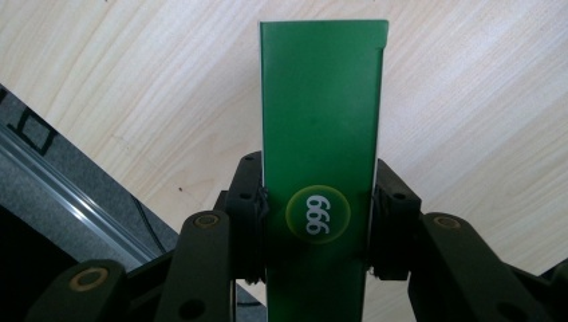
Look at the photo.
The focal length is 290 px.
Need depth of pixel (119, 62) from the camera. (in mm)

Pixel (119, 62) has a depth from the camera of 211 mm.

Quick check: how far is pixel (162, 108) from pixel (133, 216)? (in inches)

The real-world distance between pixel (162, 108) and pixel (133, 216) is approximately 36.3 in.

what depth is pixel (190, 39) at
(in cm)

Measured from the camera, pixel (190, 39) is 20.1 cm away.

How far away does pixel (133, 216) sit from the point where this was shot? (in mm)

The range from the camera to pixel (133, 216) is 999 mm.

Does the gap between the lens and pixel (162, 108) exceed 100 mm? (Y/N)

Y.

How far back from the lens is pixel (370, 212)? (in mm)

The distance between the lens and pixel (370, 212) is 83 mm.

